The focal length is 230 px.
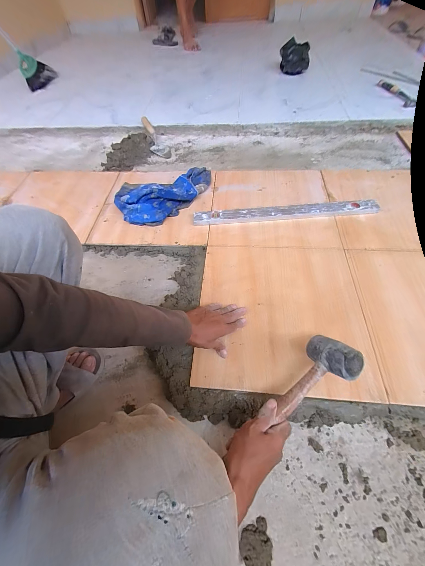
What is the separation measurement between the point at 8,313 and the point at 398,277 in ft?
2.609

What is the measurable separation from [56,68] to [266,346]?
8.859ft

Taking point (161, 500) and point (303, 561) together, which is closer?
point (161, 500)

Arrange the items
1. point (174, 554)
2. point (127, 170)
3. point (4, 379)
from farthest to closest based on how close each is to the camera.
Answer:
point (127, 170)
point (4, 379)
point (174, 554)

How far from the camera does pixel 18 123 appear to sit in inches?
62.75

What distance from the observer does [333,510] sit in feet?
1.287

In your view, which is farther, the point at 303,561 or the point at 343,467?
the point at 343,467

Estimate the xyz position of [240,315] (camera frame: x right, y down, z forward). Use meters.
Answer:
(0.069, 0.080, 0.546)

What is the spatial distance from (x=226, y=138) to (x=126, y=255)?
79.7 centimetres

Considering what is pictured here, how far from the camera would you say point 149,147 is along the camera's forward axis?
1.040 metres

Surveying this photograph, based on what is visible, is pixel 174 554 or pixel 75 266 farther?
pixel 75 266

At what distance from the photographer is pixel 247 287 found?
23.53 inches

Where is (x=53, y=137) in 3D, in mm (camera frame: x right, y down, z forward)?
(-843, -774, 1192)

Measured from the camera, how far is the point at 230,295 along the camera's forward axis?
587 mm

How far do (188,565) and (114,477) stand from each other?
0.176 feet

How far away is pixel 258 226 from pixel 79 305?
56.8 centimetres

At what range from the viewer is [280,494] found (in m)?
0.407

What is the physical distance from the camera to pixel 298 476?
419 mm

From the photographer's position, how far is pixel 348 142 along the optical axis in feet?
3.364

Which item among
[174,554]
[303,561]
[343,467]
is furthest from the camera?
[343,467]

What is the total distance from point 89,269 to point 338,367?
70.7cm

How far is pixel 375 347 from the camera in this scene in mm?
511

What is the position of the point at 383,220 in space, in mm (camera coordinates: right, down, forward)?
(532, -193, 706)
